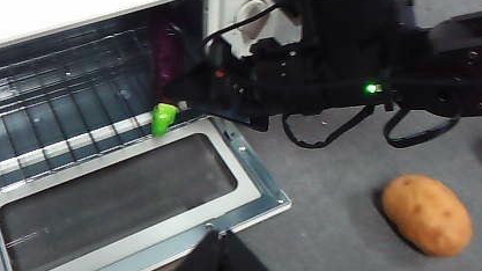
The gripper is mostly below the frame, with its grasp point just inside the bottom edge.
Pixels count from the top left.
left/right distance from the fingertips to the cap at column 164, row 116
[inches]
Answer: 2.3 inches to the left.
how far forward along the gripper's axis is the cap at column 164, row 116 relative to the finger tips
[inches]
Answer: Around 16.0 inches.
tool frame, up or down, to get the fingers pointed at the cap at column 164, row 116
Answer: Down.
